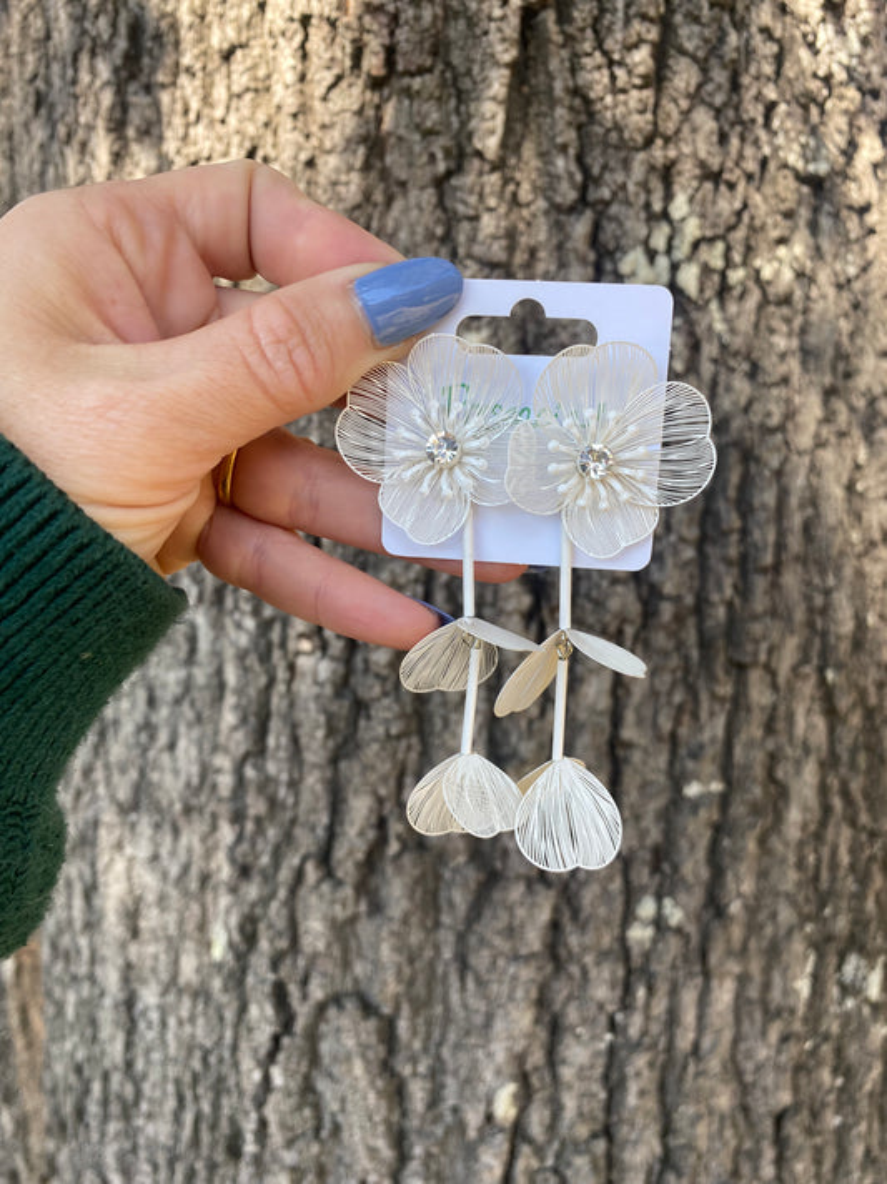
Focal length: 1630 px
> Under 70 centimeters from the camera, the card hanging hole? (yes/no)
Yes.
> The surface at (89, 458) to the card hanging hole seen at (528, 330), how far?
About 13 centimeters.
> Tell me the distance from the viewpoint to the leaf-shaped metal piece seen at (568, 820).
About 32 centimeters.
> Work out how far the white cardboard earring card is from the camera's viewpoint.
About 32 centimeters.
